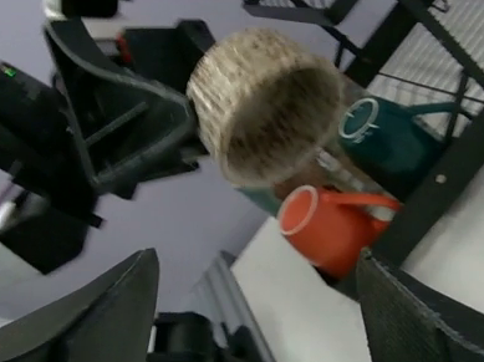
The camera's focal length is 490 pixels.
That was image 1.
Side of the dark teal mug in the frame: right.
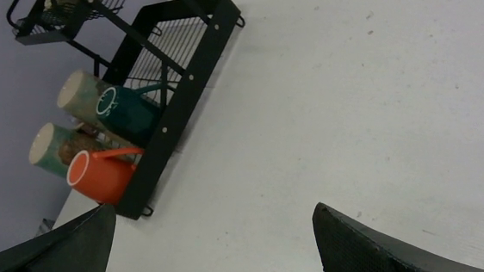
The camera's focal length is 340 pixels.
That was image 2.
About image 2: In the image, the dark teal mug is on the left.
